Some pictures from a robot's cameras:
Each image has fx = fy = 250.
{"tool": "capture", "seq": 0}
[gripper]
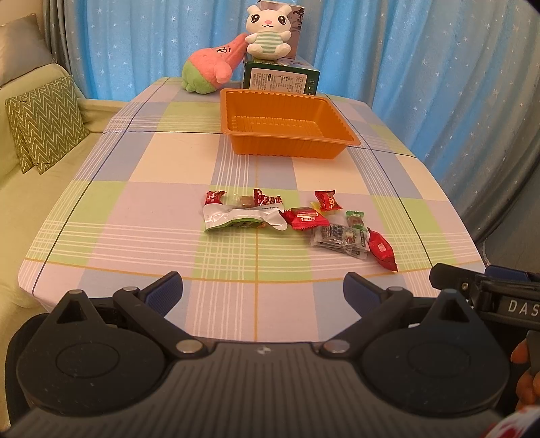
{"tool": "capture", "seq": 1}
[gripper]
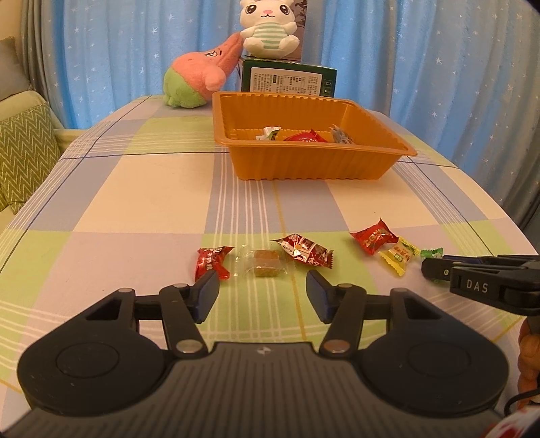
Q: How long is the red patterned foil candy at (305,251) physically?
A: 0.050 m.
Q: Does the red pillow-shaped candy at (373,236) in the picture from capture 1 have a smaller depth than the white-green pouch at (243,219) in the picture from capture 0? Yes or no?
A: Yes.
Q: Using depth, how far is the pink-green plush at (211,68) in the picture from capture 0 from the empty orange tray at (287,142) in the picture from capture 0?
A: 0.374 m.
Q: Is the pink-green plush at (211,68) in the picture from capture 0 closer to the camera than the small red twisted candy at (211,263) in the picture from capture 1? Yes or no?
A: No.
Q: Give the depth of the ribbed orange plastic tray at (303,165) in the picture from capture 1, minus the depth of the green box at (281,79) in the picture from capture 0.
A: -0.309 m.
